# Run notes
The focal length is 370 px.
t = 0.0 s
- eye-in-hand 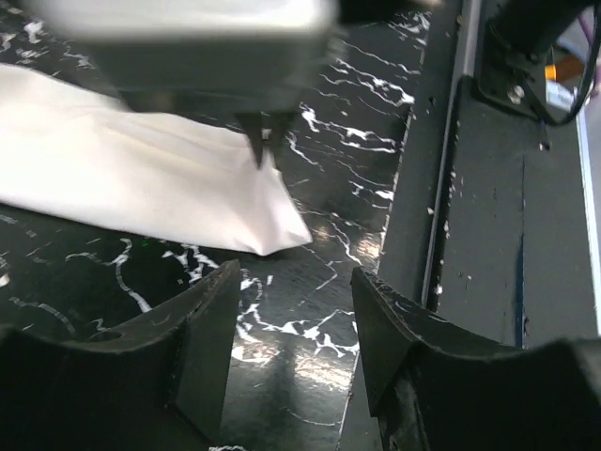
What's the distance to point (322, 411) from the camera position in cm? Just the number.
19.7

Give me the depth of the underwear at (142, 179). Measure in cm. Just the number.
23.0

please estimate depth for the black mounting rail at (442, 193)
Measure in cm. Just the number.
28.9

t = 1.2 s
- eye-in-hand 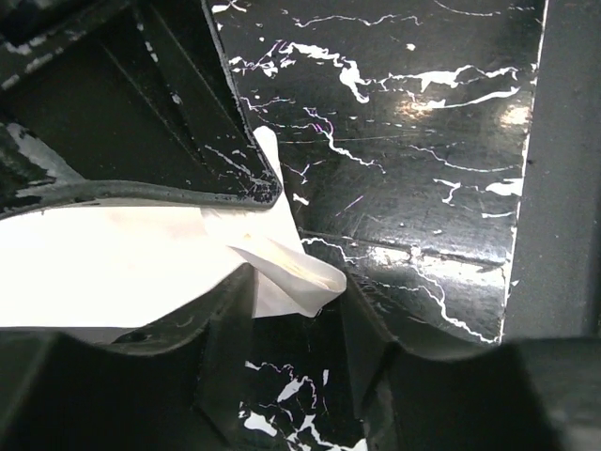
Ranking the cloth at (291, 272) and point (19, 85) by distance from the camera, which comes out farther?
cloth at (291, 272)

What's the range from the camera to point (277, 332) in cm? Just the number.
16.1

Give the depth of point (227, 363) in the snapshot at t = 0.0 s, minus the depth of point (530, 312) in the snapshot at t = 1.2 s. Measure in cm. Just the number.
-2.6

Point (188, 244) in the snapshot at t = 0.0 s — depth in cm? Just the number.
22.0

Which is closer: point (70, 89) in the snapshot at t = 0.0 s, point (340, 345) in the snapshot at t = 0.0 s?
point (340, 345) in the snapshot at t = 0.0 s

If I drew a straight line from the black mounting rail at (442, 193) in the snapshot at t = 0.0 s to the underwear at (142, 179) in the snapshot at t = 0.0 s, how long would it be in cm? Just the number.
22.0

